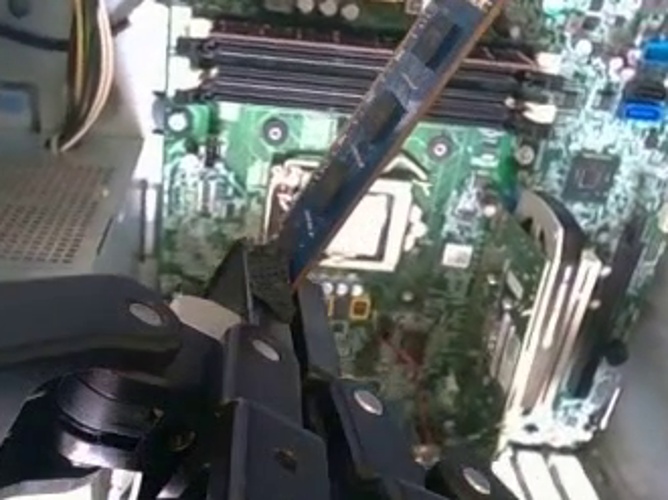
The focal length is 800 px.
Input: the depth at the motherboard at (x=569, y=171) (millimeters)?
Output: about 385 mm
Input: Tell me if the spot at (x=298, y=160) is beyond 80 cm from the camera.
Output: no
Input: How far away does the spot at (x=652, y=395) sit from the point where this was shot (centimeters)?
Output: about 40.7 cm
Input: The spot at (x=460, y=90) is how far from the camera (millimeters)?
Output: about 361 mm
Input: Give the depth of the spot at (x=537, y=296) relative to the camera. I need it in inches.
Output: about 13.0 in
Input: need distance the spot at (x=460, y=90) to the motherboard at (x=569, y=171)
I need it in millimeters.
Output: about 67 mm
